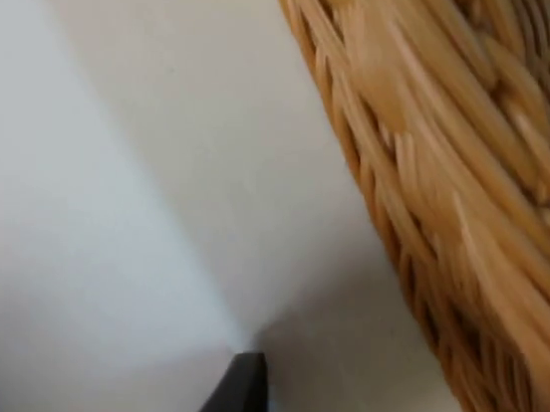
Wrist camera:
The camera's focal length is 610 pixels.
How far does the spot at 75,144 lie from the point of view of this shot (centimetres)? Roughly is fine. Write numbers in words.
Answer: eleven centimetres
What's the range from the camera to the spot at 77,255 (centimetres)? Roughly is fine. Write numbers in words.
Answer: eleven centimetres
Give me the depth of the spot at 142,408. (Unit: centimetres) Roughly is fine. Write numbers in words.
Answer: twelve centimetres
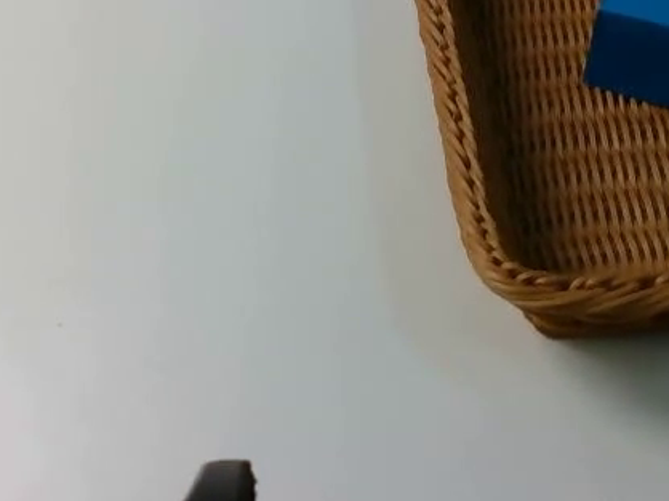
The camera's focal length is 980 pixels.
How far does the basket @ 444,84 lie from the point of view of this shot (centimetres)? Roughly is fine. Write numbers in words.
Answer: forty-five centimetres
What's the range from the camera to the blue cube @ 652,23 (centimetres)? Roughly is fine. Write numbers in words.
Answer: forty-six centimetres
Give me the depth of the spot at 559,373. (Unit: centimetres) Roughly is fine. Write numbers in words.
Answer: forty-three centimetres
